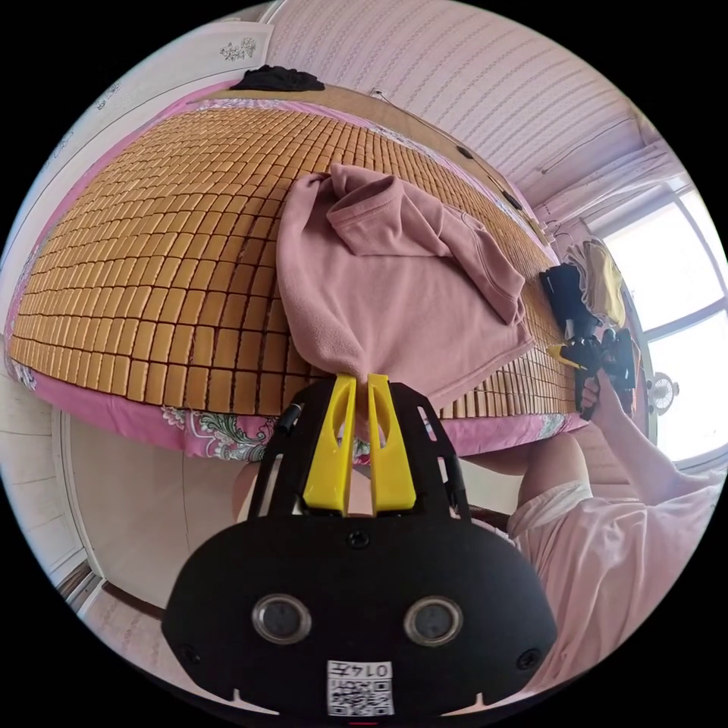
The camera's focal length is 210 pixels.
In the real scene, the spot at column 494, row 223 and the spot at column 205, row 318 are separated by 90.0 cm, point to point.
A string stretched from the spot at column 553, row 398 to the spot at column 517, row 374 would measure 26.5 cm.
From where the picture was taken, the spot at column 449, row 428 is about 29.6 cm away.
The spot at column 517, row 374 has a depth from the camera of 40.1 cm.
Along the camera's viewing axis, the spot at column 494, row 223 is 58.5 cm out.
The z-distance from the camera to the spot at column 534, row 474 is 51.4 cm.
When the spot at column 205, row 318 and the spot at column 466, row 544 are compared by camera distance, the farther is the spot at column 205, row 318.
